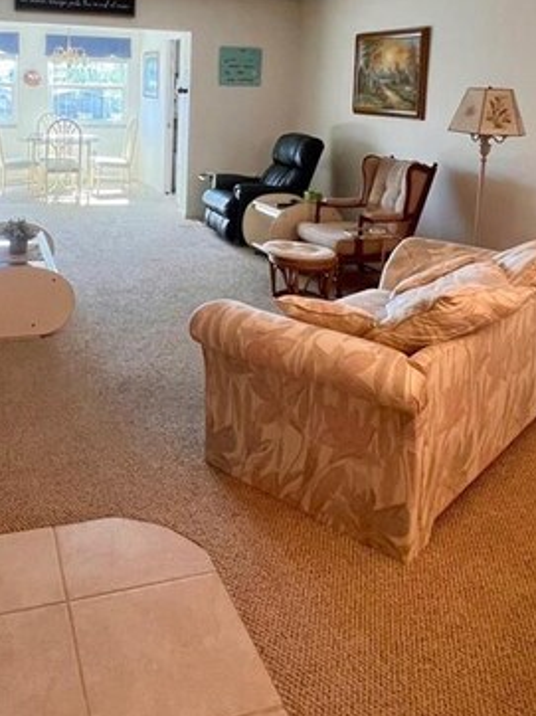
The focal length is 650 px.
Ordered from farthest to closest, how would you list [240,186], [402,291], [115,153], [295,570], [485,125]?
[115,153]
[240,186]
[485,125]
[402,291]
[295,570]

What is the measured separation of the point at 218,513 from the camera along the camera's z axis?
2454 millimetres

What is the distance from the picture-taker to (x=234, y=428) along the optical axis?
2.55m

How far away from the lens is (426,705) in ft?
6.29

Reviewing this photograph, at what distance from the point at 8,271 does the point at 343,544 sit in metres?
2.18

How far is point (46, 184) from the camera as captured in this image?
738 centimetres

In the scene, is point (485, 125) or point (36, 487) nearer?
point (36, 487)

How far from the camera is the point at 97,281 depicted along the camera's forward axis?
4616 mm

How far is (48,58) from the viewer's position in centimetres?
825

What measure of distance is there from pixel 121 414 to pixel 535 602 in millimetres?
1617

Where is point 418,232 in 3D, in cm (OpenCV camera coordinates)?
(117, -107, 530)

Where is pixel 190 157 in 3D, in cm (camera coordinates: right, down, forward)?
(-81, -213, 649)

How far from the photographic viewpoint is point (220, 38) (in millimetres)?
6074

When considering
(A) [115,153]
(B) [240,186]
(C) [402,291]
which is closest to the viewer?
(C) [402,291]

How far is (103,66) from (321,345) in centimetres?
813

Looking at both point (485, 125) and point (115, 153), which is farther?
point (115, 153)

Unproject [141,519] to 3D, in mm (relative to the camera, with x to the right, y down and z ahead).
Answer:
(-444, 489, 2367)

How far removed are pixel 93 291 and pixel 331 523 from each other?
261 centimetres

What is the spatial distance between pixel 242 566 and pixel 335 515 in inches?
14.7

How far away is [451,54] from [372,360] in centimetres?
356

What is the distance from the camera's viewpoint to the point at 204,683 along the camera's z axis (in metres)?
1.86

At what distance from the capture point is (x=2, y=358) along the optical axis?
338 centimetres

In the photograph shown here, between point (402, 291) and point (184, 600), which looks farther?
point (402, 291)
